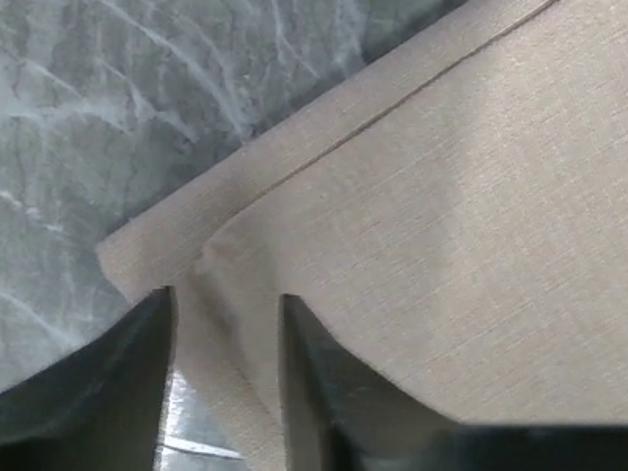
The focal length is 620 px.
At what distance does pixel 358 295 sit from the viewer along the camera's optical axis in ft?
0.583

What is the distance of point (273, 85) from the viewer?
168mm

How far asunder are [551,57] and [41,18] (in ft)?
0.452

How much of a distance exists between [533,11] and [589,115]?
0.105ft

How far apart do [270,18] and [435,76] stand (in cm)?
4.7

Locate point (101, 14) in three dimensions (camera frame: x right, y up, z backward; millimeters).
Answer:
(-58, 60, -161)

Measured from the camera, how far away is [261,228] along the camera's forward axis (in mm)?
170

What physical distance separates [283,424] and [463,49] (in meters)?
0.113

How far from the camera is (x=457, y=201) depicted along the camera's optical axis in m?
0.176

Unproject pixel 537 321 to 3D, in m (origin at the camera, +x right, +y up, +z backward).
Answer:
(0.065, -0.025, -0.186)

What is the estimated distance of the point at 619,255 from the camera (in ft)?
0.603

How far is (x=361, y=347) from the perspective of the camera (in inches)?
7.12

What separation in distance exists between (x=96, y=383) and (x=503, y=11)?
0.140 metres

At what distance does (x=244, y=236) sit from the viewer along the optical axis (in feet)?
0.559

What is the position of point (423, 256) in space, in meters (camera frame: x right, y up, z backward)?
(0.030, -0.006, -0.178)

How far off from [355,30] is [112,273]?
0.094 metres

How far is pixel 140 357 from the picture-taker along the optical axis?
0.357 feet

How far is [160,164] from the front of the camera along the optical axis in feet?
0.553
